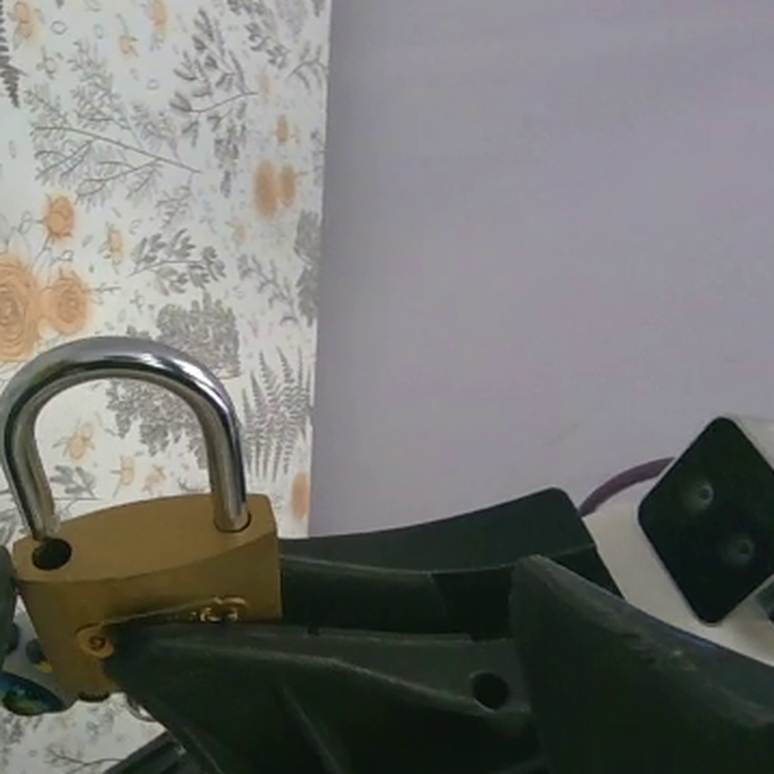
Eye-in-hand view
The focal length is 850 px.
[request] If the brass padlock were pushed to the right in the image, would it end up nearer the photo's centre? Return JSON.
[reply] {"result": "yes"}
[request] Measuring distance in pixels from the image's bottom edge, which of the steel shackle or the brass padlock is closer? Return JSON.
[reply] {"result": "the brass padlock"}
